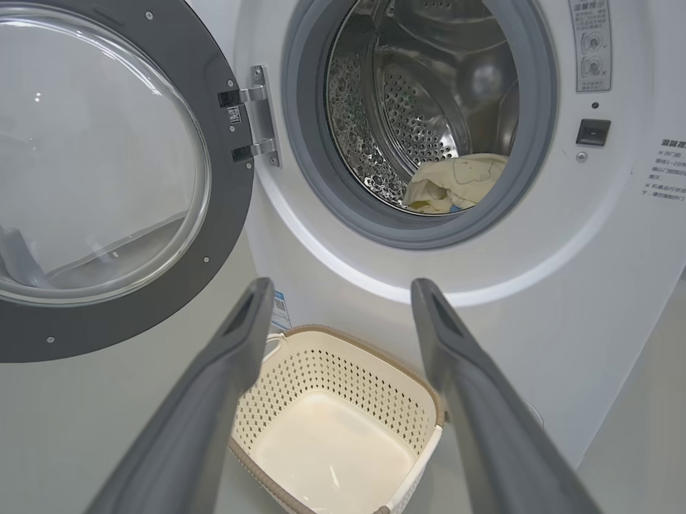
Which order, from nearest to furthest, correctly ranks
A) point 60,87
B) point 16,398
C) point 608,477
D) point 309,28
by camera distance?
point 60,87, point 309,28, point 608,477, point 16,398

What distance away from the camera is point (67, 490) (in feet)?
1.51

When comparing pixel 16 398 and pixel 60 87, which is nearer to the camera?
pixel 60 87

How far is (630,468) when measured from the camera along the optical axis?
48.2 cm

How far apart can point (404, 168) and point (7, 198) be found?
661mm

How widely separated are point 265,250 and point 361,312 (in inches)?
7.87

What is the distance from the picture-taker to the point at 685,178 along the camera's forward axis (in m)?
0.27

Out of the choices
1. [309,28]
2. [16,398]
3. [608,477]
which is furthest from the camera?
[16,398]

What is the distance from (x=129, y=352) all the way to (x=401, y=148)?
725 millimetres

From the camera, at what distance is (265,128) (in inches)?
19.13

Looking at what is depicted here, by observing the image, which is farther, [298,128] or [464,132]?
[464,132]

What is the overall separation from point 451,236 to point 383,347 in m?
0.22

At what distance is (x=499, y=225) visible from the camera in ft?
1.25

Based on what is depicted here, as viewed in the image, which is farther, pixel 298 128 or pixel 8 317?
pixel 298 128

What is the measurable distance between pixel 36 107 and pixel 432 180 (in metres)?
0.48

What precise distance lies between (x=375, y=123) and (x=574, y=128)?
0.52m

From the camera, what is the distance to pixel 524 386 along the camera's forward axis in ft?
1.43

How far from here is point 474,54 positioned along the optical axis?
2.098ft

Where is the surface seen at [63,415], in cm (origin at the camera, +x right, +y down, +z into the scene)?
(-49.7, 28.1, 56.9)

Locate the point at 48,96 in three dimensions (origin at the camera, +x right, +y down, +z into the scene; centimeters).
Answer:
(-27.2, -15.0, 31.6)

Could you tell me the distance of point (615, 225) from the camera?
1.001ft

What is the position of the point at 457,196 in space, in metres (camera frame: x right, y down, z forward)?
(0.166, -0.087, 0.525)

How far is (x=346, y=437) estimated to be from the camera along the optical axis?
0.54m
